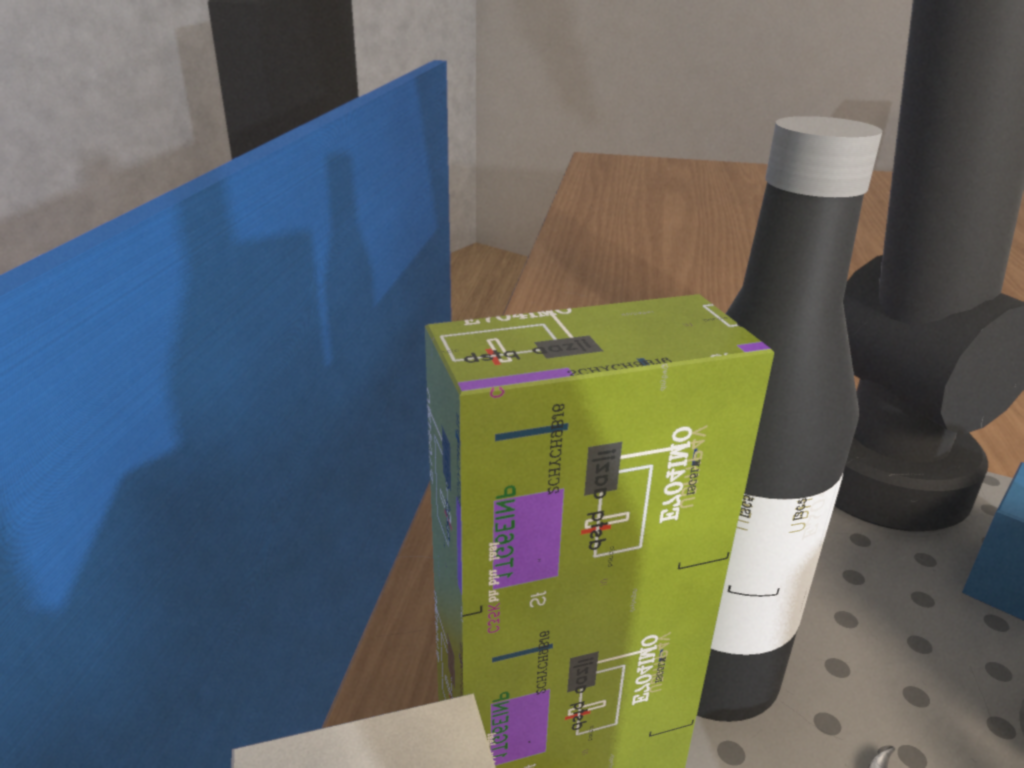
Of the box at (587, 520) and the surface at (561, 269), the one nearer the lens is the box at (587, 520).
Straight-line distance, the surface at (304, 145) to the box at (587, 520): 59.4 centimetres.
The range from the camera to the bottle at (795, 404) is 24.8 centimetres.
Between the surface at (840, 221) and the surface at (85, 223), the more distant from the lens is the surface at (85, 223).
